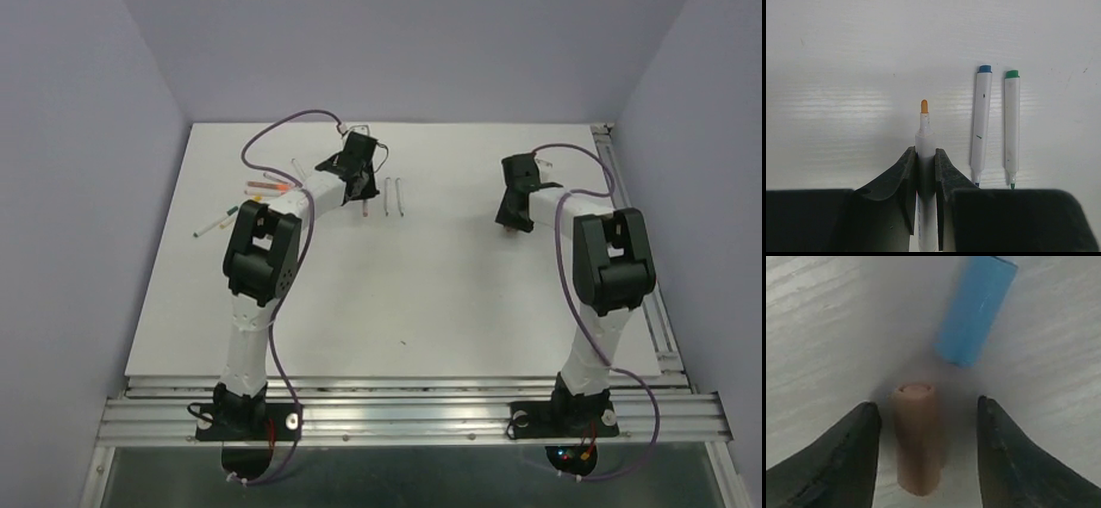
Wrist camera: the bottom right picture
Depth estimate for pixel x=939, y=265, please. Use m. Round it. Close to 0.14 m.
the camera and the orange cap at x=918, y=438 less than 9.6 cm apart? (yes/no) no
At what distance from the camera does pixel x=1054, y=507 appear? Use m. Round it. About 0.07 m.
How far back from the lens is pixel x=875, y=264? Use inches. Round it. 5 in from the camera.
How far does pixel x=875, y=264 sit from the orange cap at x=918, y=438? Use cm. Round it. Close to 5 cm.
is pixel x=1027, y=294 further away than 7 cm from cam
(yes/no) yes
